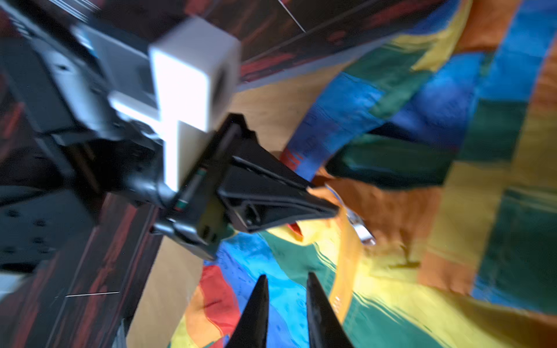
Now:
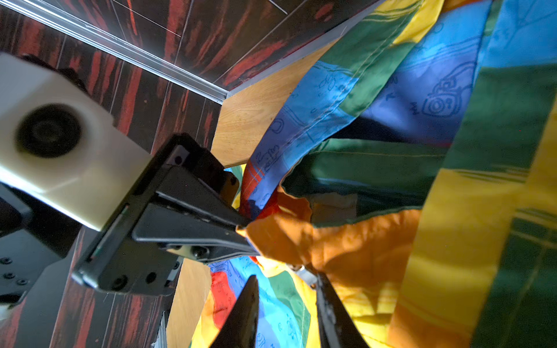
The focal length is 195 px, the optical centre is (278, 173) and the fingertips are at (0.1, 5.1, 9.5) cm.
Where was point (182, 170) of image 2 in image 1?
[252, 142]
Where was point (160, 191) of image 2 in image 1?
[237, 156]
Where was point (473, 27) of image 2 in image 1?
[471, 70]
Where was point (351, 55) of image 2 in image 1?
[374, 72]
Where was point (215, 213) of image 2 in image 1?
[286, 177]
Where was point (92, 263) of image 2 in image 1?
[183, 213]
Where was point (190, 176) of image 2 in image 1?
[259, 147]
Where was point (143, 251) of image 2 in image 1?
[216, 209]
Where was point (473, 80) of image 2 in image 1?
[470, 105]
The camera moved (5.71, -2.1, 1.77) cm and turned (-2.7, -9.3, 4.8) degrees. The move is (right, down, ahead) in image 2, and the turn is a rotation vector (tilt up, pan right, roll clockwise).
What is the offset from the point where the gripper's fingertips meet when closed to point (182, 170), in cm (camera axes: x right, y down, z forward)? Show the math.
In image 1: (252, 142)
Lens distortion: small
With the camera's turn undone = (252, 142) rotated by (2.7, 9.3, -4.8) degrees = (281, 134)
Disparity in x = 281 - 182 = 99 px
Pixels from centre = 281 - 278 = 3 px
Depth = (focal length * move right - pixels from centre * move ahead) / disparity = (195 * 5.71 - 3 * 1.77) / 99 = (1113.45 - 5.31) / 99 = 1108.14 / 99 = 11.2 cm
Right of the camera = (x - centre x) * depth / focal length = (182 - 278) * 11.2 / 195 = -5.5 cm
Down from the camera = (y - centre y) * depth / focal length = (170 - 173) * 11.2 / 195 = -0.2 cm
Offset = (right, down, depth) - fingertips = (-5.5, -0.2, 11.2) - (0.1, 5.1, 9.5) = (-5.6, -5.3, 1.7) cm
Between the fingers? no
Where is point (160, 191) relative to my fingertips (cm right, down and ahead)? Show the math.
In image 1: (237, 156)
Lens distortion: small
With the camera's turn undone = (237, 156) rotated by (2.7, 9.3, -4.8) degrees = (267, 149)
Disparity in x = 267 - 160 = 107 px
Pixels from centre = 267 - 278 = -11 px
Depth = (focal length * move right - pixels from centre * move ahead) / disparity = (195 * 5.71 - (-11) * 1.77) / 107 = (1113.45 - (-19.47)) / 107 = 1132.92 / 107 = 10.6 cm
Right of the camera = (x - centre x) * depth / focal length = (160 - 278) * 10.6 / 195 = -6.4 cm
Down from the camera = (y - centre y) * depth / focal length = (191 - 173) * 10.6 / 195 = 1.0 cm
Offset = (right, down, depth) - fingertips = (-6.4, 1.0, 10.6) - (0.1, 5.1, 9.5) = (-6.5, -4.1, 1.1) cm
Between the fingers? no
